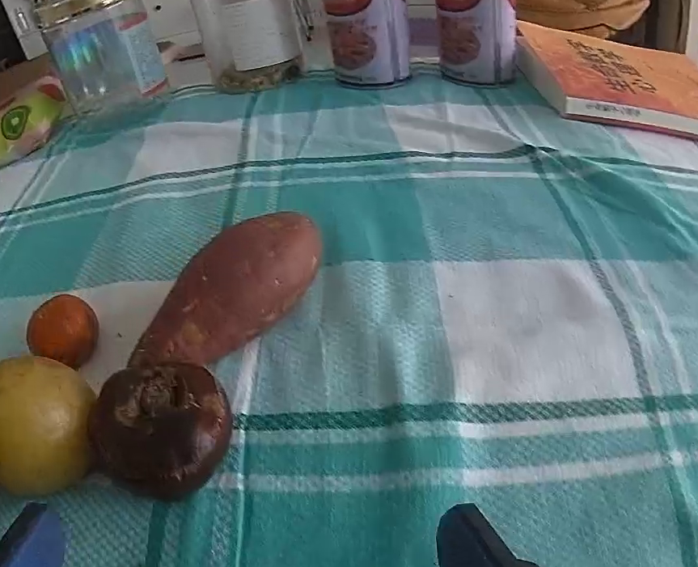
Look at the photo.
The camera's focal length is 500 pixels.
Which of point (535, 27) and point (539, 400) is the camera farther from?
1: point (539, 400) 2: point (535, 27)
2
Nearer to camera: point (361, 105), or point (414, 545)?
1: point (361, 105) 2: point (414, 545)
2
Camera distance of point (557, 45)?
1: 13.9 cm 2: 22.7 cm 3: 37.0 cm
3
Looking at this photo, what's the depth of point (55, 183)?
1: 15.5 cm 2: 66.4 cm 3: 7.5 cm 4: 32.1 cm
4
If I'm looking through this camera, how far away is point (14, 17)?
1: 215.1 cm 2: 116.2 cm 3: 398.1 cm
1
